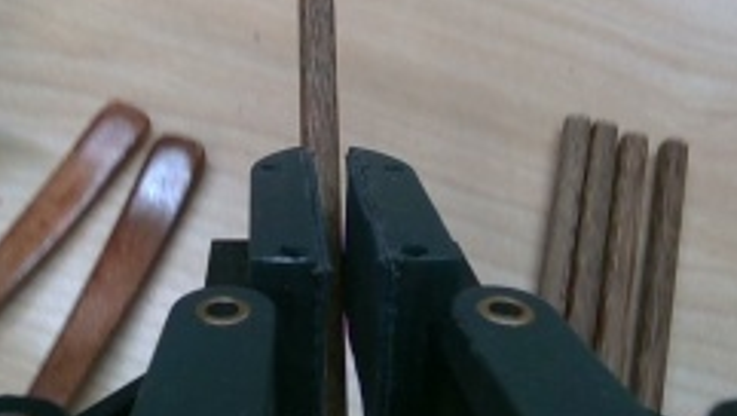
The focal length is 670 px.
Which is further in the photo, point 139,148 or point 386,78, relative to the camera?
point 386,78

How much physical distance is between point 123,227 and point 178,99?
0.157 ft

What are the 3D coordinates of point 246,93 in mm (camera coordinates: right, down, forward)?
(-37, -35, 197)

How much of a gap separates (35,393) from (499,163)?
0.133m

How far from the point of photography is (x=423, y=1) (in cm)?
22.1

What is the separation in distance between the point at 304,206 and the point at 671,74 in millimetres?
168

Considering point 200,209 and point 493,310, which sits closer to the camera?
point 493,310

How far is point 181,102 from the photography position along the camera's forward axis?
0.194 m

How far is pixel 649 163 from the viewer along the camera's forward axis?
196 mm

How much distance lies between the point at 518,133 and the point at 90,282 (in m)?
0.125

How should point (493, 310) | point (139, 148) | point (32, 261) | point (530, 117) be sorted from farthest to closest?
point (530, 117)
point (139, 148)
point (32, 261)
point (493, 310)

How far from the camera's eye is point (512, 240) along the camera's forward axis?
18.3cm

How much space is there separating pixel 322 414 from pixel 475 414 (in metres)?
0.021

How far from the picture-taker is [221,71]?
200 mm

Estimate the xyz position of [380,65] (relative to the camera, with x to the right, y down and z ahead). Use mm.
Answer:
(3, -44, 207)

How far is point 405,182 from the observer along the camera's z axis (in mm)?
94

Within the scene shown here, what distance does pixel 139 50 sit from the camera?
20.1cm

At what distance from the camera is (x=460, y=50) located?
0.696 feet

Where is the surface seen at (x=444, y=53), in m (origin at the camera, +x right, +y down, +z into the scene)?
(0.023, -0.049, 0.211)

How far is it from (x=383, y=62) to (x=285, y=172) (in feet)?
0.398

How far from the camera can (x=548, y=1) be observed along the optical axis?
0.741ft

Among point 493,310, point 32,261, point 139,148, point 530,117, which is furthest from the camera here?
point 530,117

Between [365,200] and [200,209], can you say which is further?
[200,209]
